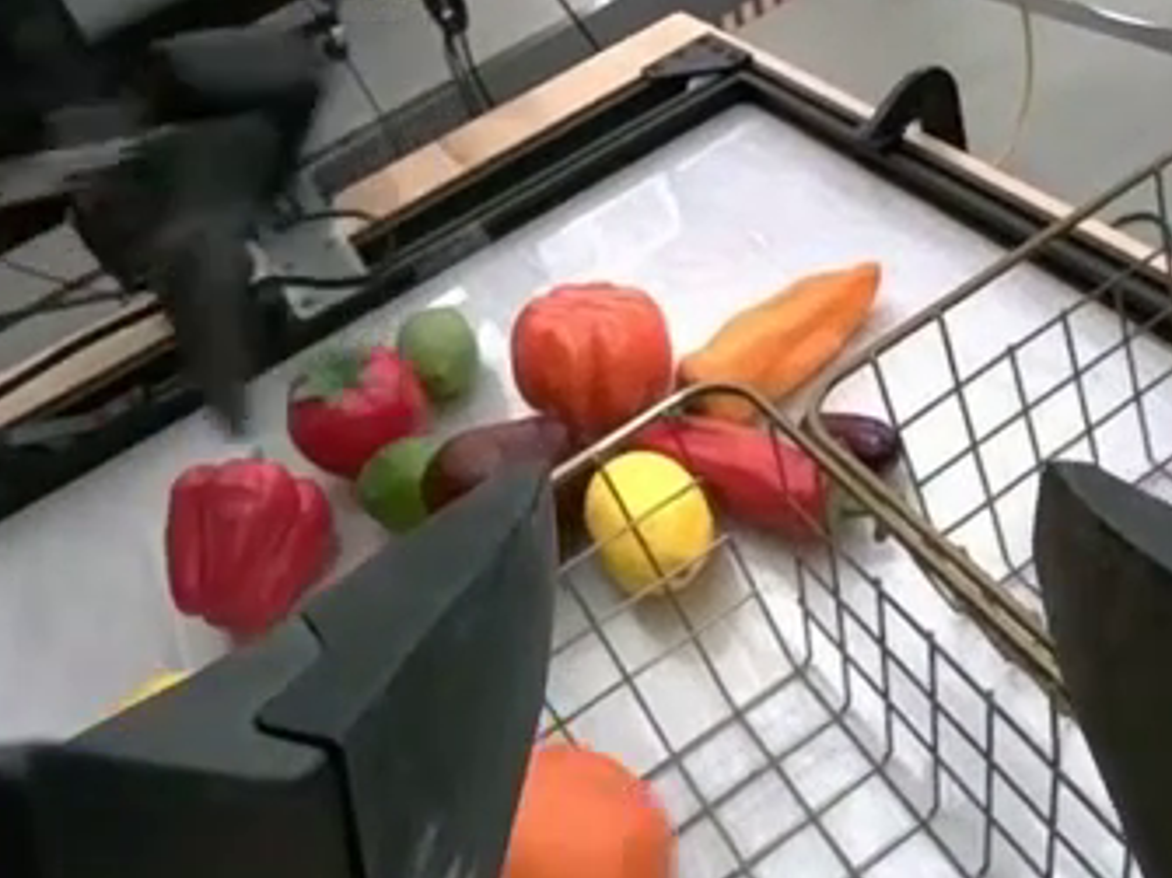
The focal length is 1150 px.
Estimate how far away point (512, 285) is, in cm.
71.4
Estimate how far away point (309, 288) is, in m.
0.74
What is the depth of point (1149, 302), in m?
0.53
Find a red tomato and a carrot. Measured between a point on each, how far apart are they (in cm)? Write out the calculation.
Red tomato: at (355, 393), depth ≈ 57.4 cm
Carrot: at (785, 337), depth ≈ 55.9 cm
Offset in the image plane ≈ 21.5 cm
Depth offset = 57.4 − 55.9 = 1.5 cm
Distance = √(offset in the image plane² + depth offset²) = √(21.5² + 1.5²) = 21.6 cm
